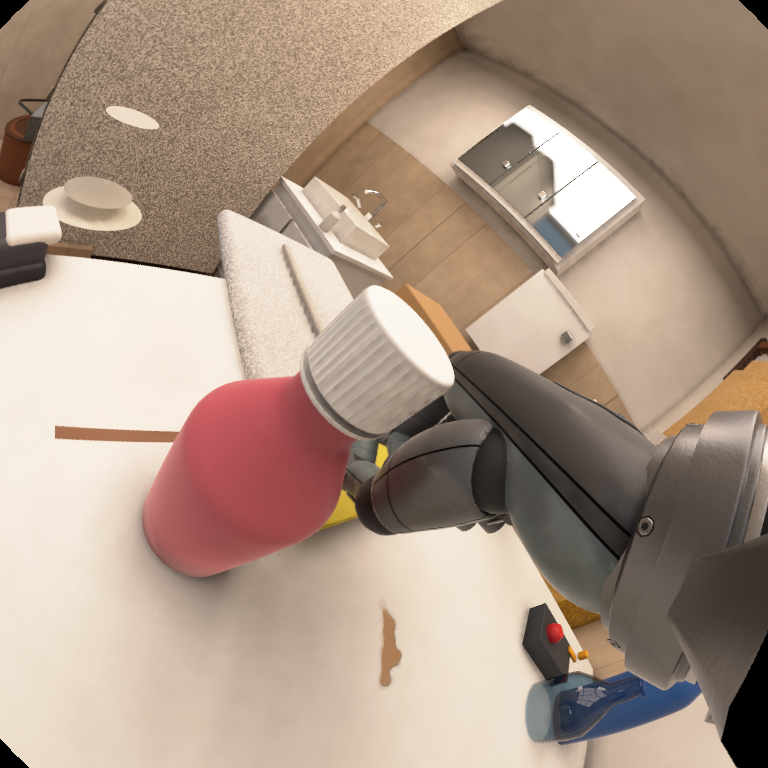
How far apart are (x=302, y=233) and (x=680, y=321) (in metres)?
2.106

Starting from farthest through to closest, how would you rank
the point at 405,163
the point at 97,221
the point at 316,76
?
the point at 405,163 → the point at 316,76 → the point at 97,221

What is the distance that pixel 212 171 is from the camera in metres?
1.017

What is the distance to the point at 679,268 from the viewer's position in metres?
1.191

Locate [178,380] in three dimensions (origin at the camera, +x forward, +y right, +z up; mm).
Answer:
(195, -149, 3)

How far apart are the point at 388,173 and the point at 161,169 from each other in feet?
5.624

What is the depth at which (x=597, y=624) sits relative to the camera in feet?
1.686

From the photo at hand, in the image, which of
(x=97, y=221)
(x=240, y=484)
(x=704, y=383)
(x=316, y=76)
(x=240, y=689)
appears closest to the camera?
(x=240, y=484)

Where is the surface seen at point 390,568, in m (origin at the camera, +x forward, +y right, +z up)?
(0.240, 0.006, -0.159)

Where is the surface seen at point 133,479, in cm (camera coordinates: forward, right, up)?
(13.3, -14.2, -5.4)

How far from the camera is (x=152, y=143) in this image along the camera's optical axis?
72.2 centimetres

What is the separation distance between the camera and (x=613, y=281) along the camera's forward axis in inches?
56.21

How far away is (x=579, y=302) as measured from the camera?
154.6cm

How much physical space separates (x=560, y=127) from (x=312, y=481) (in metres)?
2.341

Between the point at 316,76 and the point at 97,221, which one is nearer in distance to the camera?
the point at 97,221

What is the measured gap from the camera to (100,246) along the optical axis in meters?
0.919

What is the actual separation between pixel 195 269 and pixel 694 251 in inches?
115.80

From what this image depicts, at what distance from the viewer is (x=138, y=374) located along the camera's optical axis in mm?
170

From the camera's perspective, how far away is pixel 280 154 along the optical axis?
1.139 meters

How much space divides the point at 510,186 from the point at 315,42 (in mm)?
1311

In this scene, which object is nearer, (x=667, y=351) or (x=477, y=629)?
(x=477, y=629)

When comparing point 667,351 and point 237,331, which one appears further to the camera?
point 667,351

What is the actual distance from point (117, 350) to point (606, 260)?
2.084 meters
